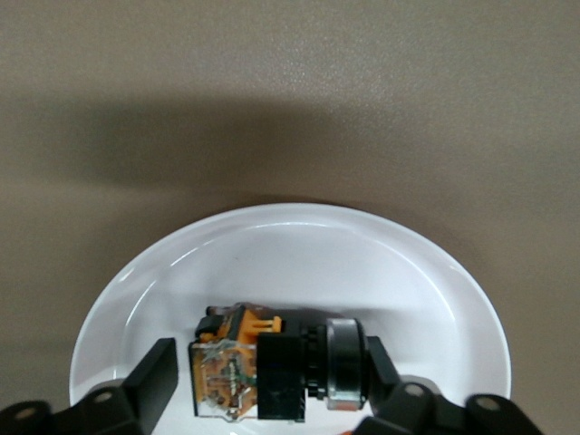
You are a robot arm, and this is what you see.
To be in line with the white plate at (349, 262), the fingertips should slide 3.4cm right.
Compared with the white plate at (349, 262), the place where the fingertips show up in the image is lower.
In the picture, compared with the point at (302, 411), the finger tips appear higher.
